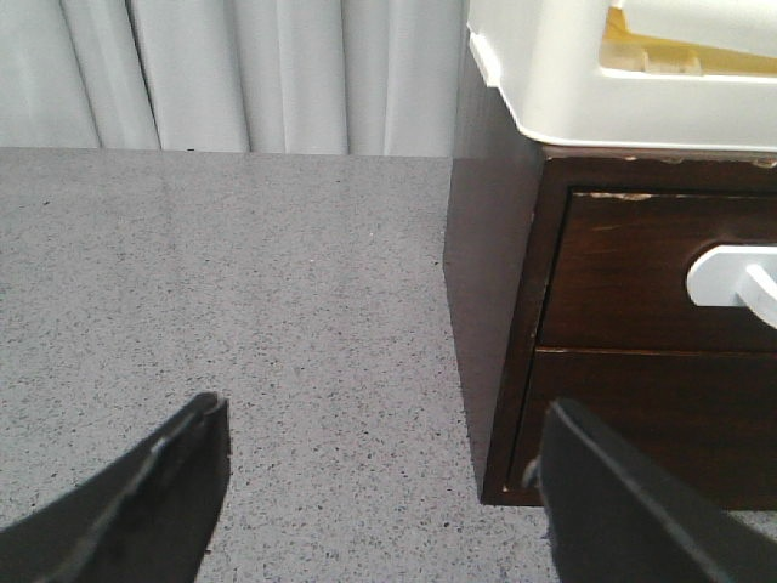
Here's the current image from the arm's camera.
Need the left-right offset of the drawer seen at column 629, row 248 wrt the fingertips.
0.101 m right.
